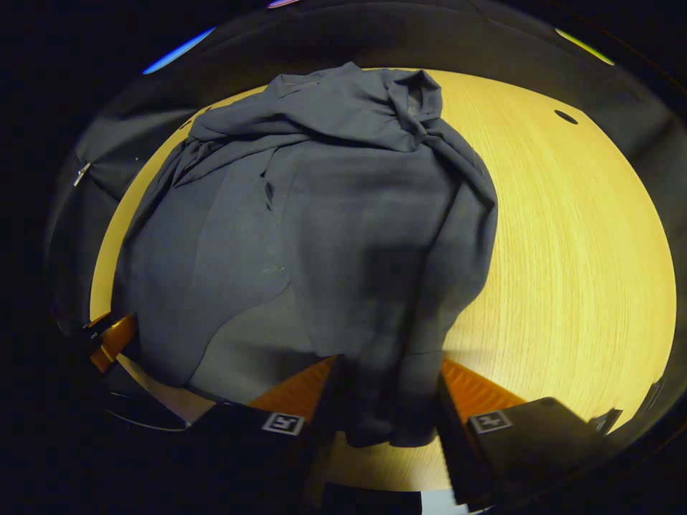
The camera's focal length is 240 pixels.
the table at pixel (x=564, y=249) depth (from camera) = 132 mm
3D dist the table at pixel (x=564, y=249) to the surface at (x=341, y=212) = 205 mm
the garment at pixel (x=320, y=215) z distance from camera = 187 mm
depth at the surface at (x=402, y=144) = 206 mm
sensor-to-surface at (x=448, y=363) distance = 117 mm
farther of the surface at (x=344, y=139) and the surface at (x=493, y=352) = the surface at (x=344, y=139)
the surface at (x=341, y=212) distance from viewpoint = 184 mm
